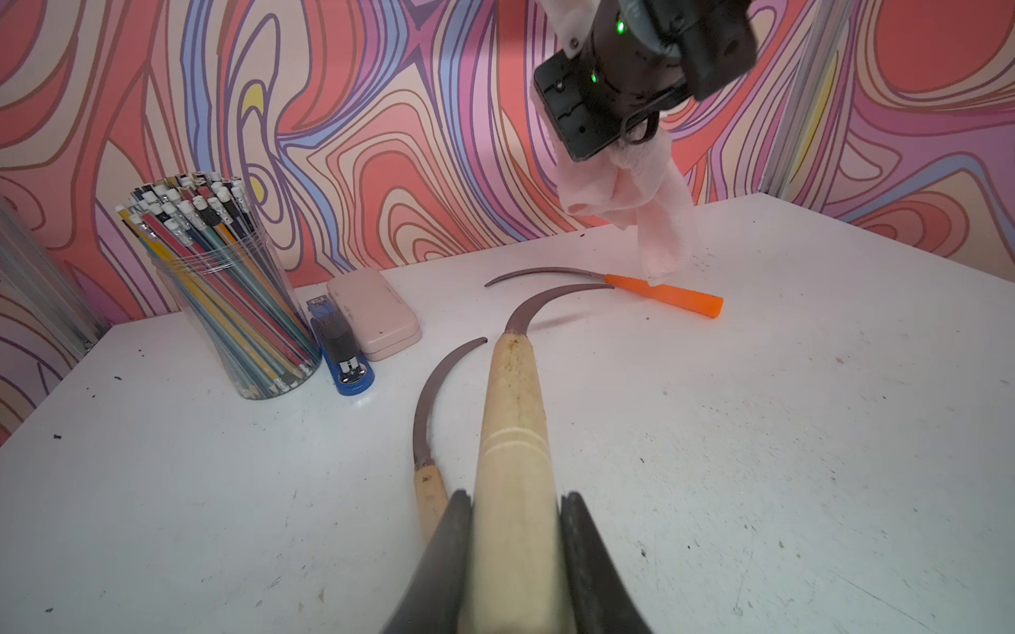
Say the depth of the pencil cup. Answer in millimeters. Format: JSON
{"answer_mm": 301}
Give an estimate of the distance between the orange-handled sickle at (699, 302) and the pencil cup at (230, 287). Answer in millimeters. Format: JSON
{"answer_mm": 475}
Along whichever side is longest, how long is the pencil cup, in millimeters? Format: JSON
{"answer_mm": 145}
From this vantage point, how far off is the orange-handled sickle at (699, 302), in millimeters? Format: JSON
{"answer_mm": 418}
What's the depth to the wooden-handled sickle at (516, 579), in millimeters? Format: JSON
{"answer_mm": 67}
What's the length of the vector from the pink case at (378, 315) to the wooden-handled sickle at (516, 579), in millimeters? Format: JSON
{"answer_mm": 375}
